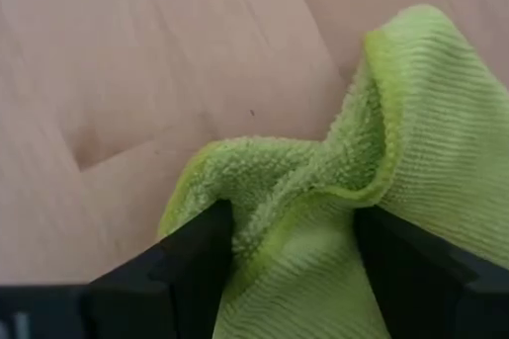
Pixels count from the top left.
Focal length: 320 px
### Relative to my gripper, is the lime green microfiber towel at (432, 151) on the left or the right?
right

